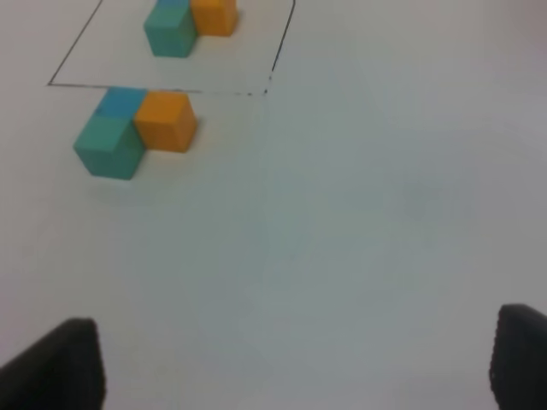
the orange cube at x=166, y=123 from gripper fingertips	0.356 metres.
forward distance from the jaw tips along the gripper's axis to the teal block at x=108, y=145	0.328 metres.
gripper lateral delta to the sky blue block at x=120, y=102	Left: 0.129 metres.
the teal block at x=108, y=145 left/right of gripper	Left.
